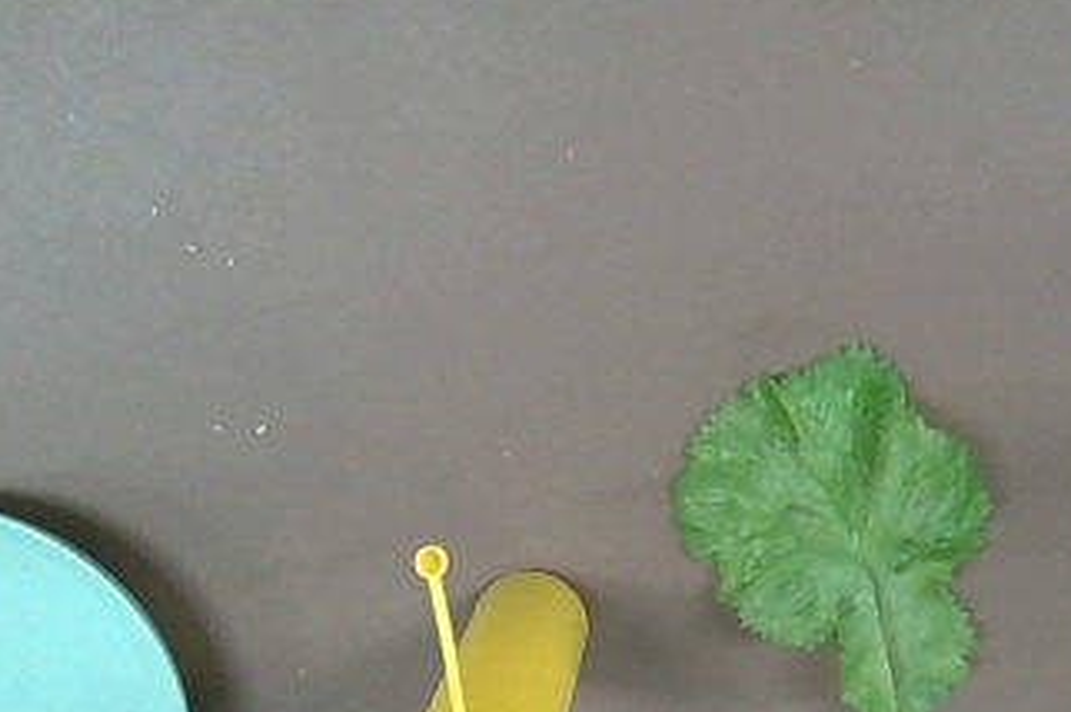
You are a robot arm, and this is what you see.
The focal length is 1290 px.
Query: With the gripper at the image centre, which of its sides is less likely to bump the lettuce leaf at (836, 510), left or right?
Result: left
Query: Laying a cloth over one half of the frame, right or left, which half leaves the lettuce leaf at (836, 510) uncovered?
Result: left
